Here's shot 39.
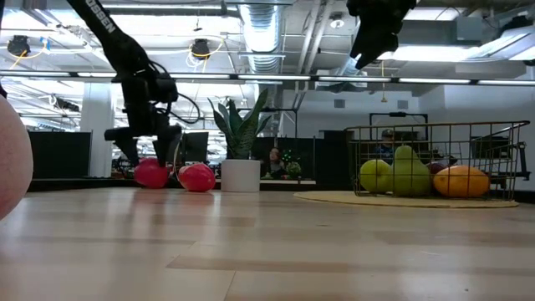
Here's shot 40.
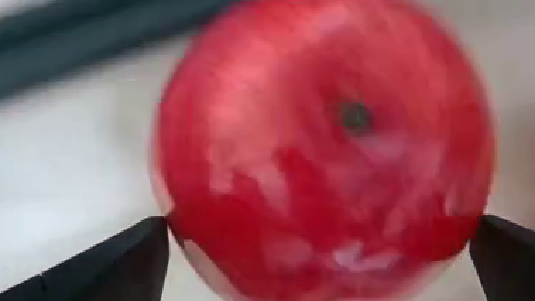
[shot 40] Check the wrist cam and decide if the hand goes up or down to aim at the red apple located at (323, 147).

up

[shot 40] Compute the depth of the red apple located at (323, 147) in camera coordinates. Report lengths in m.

0.088 metres

